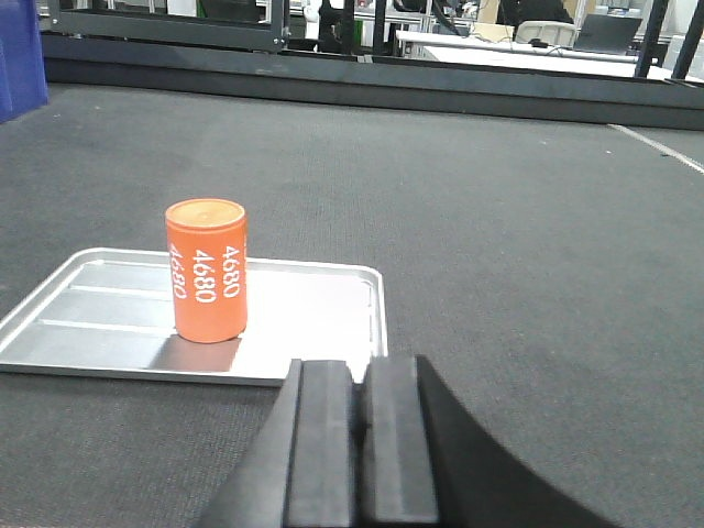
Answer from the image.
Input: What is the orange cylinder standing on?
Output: A silver tray
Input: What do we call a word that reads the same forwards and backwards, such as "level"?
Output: A palindrome
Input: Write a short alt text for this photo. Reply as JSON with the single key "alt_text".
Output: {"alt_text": "A gripper reaching over a dark grey surface towards a cylinder printed with numbers, with a workspace in the background."}
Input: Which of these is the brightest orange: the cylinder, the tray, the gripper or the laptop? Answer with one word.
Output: Cylinder
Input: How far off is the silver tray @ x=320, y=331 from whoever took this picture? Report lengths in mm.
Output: 361
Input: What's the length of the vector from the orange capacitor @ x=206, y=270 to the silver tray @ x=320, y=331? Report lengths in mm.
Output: 87
